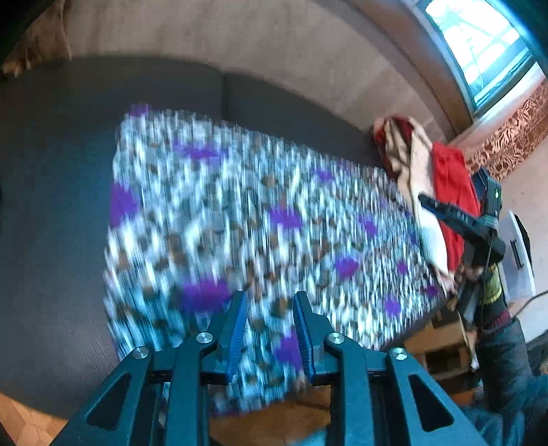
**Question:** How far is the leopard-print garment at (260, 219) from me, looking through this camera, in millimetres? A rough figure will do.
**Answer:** 198 millimeters

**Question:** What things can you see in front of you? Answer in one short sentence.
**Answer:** I can see a patterned cloth on a dark surface, red and white fabrics, a window, another robotic gripper and my own gripper fingers.

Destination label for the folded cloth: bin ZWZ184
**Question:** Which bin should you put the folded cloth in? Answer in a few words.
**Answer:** Bin ZWZ184

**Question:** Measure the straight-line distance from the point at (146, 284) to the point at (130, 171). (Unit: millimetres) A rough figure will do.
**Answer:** 102 millimeters

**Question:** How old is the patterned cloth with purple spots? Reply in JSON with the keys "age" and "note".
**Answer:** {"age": null, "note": "The cloth's age can't be told from the photo."}

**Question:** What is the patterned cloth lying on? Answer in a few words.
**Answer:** A dark, flat surface.

